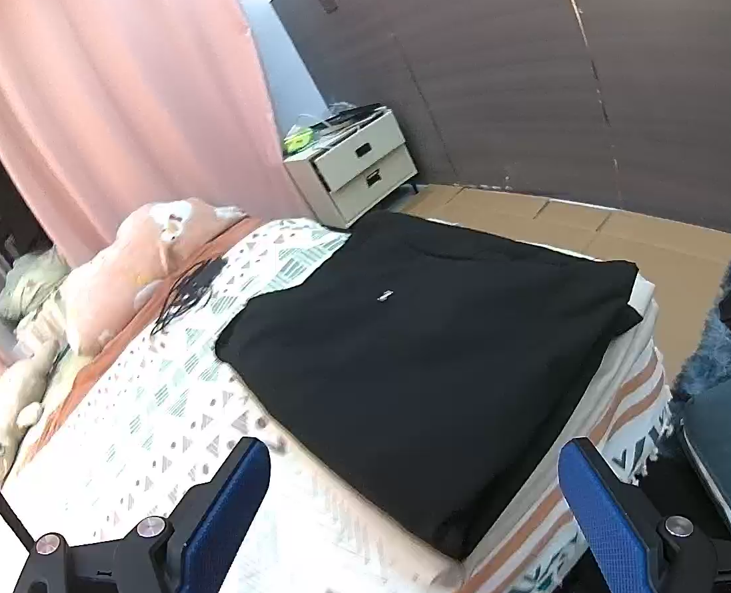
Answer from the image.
Checking: how far is point (382, 26) from my camera right now? A rough figure will do. Reply in plain English. 1.4 m from the camera.
what depth is point (422, 103) at
A rough figure will do. Reply in plain English. Its depth is about 1.6 m.
i need the depth for the white nightstand seen at (354, 169)
A rough figure will do. Reply in plain English. Approximately 1.7 m.
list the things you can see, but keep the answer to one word One word can't hold a list, so just the main thing: garment.
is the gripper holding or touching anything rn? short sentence No, the gripper is open and isn't holding anything.
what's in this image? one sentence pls A black garment is spread out on a bed with a patterned cover, with plush toys, a pink curtain and a small white two-drawer cabinet behind it, and two blue-padded gripper fingers at the bottom edge.
